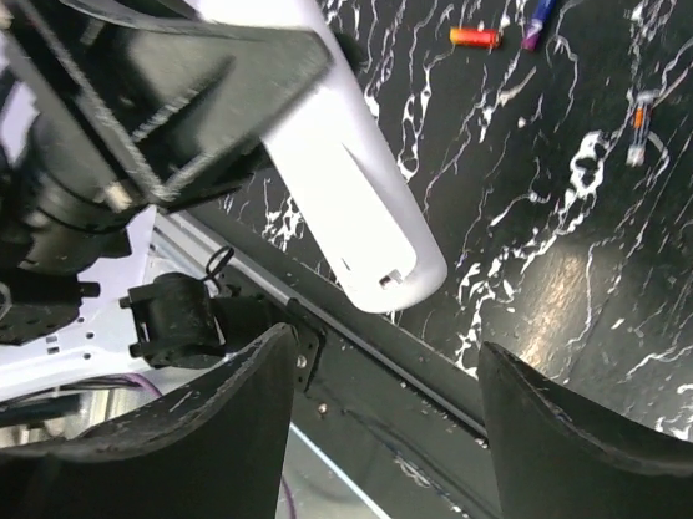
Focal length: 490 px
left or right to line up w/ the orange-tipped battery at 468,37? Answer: Right
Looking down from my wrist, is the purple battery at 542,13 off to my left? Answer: Nope
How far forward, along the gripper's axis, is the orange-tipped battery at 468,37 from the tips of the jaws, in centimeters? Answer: 32.1 cm
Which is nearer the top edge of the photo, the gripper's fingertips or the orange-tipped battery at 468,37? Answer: The orange-tipped battery at 468,37
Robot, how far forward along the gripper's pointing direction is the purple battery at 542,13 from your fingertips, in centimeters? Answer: 29.5 cm
